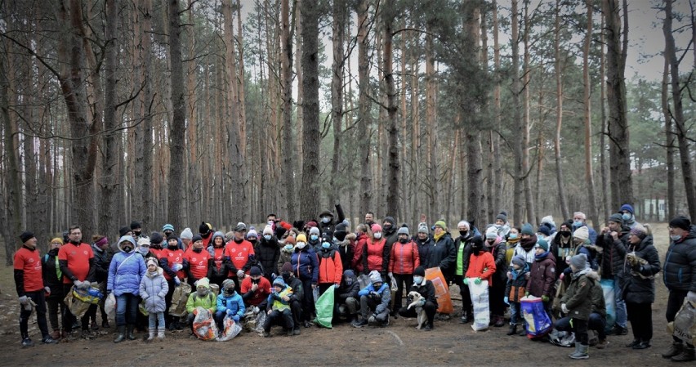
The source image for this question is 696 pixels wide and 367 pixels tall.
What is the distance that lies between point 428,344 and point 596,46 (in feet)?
65.3

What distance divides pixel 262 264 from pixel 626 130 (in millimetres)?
9085

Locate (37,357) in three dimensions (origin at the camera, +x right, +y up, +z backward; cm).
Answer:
(-495, -278, -728)

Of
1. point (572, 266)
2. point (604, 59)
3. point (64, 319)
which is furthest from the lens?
point (604, 59)

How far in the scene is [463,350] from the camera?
715 centimetres

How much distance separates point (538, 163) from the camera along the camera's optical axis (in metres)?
28.2

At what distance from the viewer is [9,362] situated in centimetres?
706

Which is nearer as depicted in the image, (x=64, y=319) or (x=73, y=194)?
(x=64, y=319)

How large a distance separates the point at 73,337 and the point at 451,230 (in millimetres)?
26853

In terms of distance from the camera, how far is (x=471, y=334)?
26.8 ft

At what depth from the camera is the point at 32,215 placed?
58.0ft

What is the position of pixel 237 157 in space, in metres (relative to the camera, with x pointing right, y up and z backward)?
(-4.41, 1.04, -18.17)

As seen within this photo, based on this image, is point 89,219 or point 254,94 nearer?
point 89,219

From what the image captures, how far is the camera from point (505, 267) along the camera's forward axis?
8.81m

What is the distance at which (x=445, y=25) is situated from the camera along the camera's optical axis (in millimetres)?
11289

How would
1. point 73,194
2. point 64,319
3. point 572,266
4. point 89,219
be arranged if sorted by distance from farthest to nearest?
1. point 73,194
2. point 89,219
3. point 64,319
4. point 572,266

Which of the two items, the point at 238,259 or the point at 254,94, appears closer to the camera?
the point at 238,259

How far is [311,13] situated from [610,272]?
849 cm

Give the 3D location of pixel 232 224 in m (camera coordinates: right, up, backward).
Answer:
(-8.10, -2.86, -31.95)

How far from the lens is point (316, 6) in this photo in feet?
37.0

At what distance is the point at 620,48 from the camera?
11289 mm

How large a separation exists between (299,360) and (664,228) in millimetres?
31550

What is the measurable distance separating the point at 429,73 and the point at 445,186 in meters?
22.8
